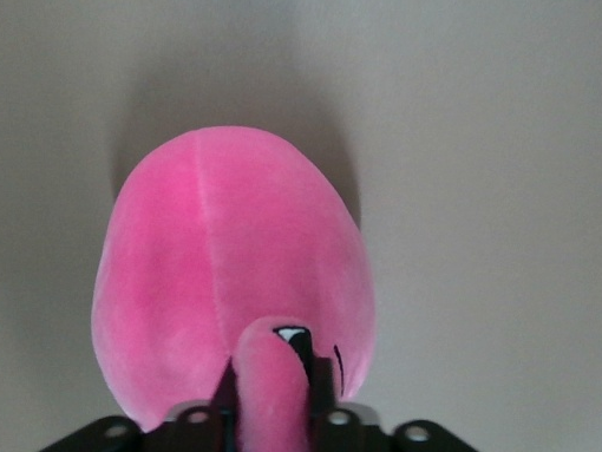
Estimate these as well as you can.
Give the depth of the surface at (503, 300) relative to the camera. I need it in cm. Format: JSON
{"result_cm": 31.9}

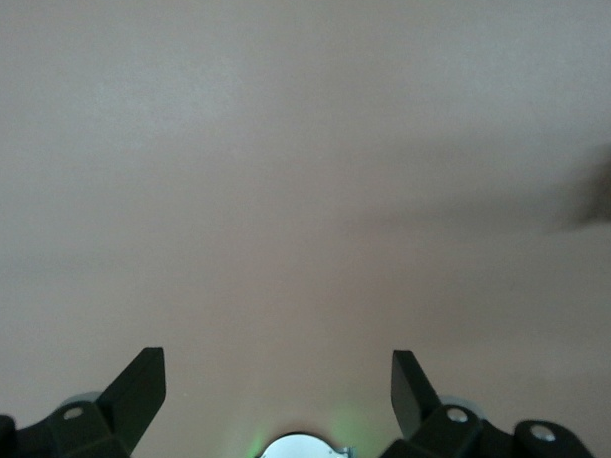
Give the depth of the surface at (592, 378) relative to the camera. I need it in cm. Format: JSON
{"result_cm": 64.3}

